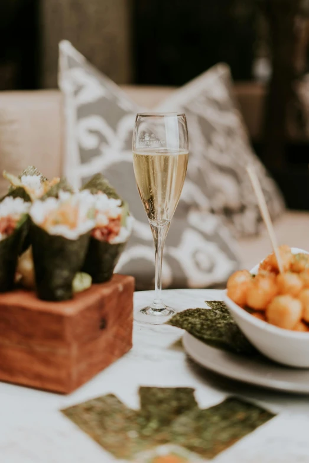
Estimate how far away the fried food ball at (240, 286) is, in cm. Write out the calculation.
Opposite edges: (245, 269), (236, 304)
True size ≈ 4.1 cm
Size in pixels = sqrt((245 - 236)^2 + (304 - 269)^2) = 36 px
Focal length ≈ 610 px
Depth = focal length * true size / size in pixels = 610 * 4.1 / 36 = 69.5 cm
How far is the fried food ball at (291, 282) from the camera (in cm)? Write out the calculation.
Opposite edges: (276, 284), (302, 284)
True size ≈ 2.9 cm
Size in pixels = 302 - 276 = 26 px
Depth = focal length * true size / size in pixels = 610 * 2.9 / 26 = 68.0 cm
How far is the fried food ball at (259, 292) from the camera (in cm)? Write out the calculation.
Opposite edges: (261, 274), (261, 310)
True size ≈ 4.0 cm
Size in pixels = 310 - 274 = 36 px
Depth = focal length * true size / size in pixels = 610 * 4.0 / 36 = 67.8 cm
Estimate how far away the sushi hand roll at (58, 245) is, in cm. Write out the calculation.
Opposite edges: (61, 190), (65, 300)
True size ≈ 11.4 cm
Size in pixels = sqrt((65 - 61)^2 + (300 - 190)^2) = 110 px
Depth = focal length * true size / size in pixels = 610 * 11.4 / 110 = 63.2 cm
